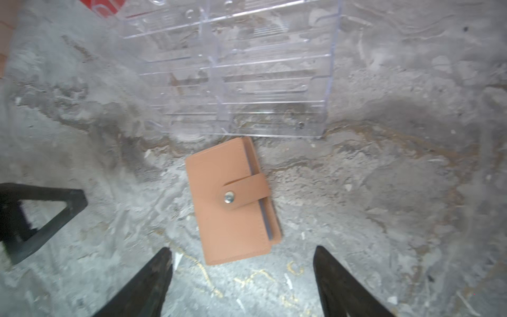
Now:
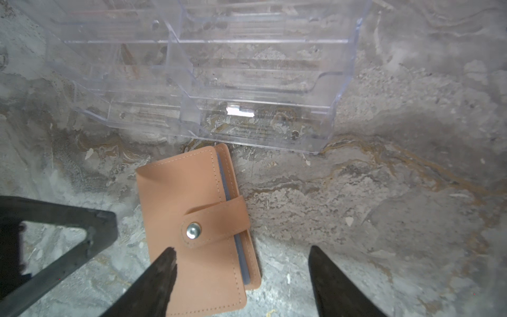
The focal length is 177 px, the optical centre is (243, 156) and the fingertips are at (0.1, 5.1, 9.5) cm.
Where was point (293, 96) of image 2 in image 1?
[297, 96]
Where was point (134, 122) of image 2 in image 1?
[181, 127]
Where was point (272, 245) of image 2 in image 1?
[288, 210]
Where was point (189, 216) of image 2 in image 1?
[225, 187]
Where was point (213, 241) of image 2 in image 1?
[244, 204]
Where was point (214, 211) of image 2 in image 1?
[243, 183]
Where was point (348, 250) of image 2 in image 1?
[349, 209]
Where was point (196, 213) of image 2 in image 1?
[230, 184]
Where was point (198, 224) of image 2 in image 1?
[232, 192]
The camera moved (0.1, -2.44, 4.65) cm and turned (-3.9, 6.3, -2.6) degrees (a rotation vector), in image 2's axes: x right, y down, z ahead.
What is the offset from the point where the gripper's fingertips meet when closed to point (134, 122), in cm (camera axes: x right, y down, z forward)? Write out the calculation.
Same point in image 1: (181, 127)
Lens distortion: small
With the camera's turn undone = (181, 127) rotated by (3.9, -6.3, 2.6) degrees = (159, 109)
Shift in x = 159 − 134 = 25 px
Pixels from centre = 159 − 243 = -84 px
Depth = (focal length × move right − pixels from centre × move ahead) / shift = (177 × 0.1 − (-84) × 4.65) / 25 = (17.7 − (-390.6)) / 25 = 408.3 / 25 = 16.3 cm
Right of the camera ≈ -9.9 cm
Down from the camera ≈ -2.9 cm
From the fingertips = (right, down, depth) − fingertips = (-9.9, -2.9, 16.3) − (0.1, 5.1, 9.5) = (-10.0, -8.0, 6.8) cm
Is that point where the fingertips would close? no
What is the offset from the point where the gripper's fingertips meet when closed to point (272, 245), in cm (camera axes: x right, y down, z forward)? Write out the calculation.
Same point in image 1: (288, 210)
Lens distortion: small
With the camera's turn undone = (288, 210) rotated by (3.9, -6.3, 2.6) degrees = (265, 198)
Shift in y = 198 − 245 = -47 px
Pixels from centre = 198 − 156 = 42 px
Depth = (focal length × move down − pixels from centre × move ahead) / shift = (177 × (-2.44) − 42 × 4.65) / (-47) = (-431.88 − 195.3) / (-47) = -627.18 / (-47) = 13.3 cm
Right of the camera ≈ 2.2 cm
Down from the camera ≈ 6.3 cm
From the fingertips = (right, down, depth) − fingertips = (2.2, 6.3, 13.3) − (0.1, 5.1, 9.5) = (2.1, 1.2, 3.8) cm
Is that point where the fingertips would close? no
